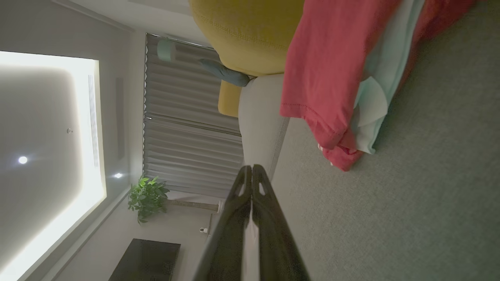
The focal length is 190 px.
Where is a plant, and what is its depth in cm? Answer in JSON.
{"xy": [146, 195], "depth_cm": 333.8}
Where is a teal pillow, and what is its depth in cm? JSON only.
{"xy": [229, 75], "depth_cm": 177.3}
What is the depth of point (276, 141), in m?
0.64
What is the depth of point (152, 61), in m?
3.43
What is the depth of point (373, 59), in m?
0.14
